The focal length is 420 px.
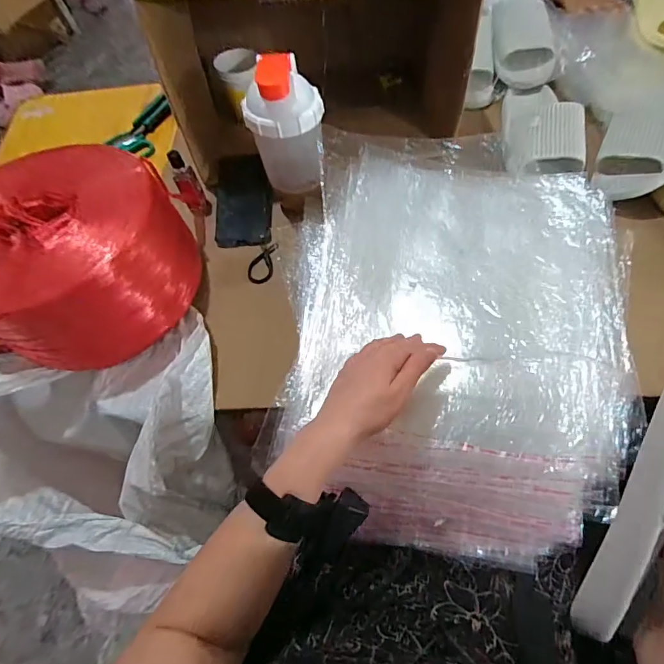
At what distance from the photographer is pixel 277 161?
0.587 m

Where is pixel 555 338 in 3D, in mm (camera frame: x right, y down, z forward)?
(256, 7, 451)

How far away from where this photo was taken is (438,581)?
1.387 ft

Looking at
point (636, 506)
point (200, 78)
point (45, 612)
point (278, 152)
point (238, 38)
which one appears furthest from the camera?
point (45, 612)

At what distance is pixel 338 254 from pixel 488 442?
289 millimetres

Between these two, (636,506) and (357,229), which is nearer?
(636,506)

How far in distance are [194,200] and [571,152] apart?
0.584 metres

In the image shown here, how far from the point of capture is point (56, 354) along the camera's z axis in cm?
53.1

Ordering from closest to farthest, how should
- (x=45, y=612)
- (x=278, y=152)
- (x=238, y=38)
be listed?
(x=278, y=152) < (x=238, y=38) < (x=45, y=612)

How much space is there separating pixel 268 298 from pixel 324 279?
0.310ft

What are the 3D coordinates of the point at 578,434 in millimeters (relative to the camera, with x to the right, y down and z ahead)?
(256, 106, 400)

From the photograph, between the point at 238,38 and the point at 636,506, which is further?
the point at 238,38

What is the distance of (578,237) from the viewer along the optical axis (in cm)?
51.0

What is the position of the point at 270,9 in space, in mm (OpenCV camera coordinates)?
(-105, -600, 850)

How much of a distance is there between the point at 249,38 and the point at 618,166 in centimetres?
70.6

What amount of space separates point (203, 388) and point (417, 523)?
0.288 m

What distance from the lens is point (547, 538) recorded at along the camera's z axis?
1.361 feet

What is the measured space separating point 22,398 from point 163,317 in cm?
23.2

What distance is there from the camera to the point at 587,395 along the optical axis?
41.7 cm

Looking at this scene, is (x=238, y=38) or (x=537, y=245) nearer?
(x=537, y=245)

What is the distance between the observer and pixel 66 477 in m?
0.703

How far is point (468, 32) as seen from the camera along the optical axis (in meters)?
0.572

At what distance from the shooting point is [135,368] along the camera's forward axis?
21.94 inches
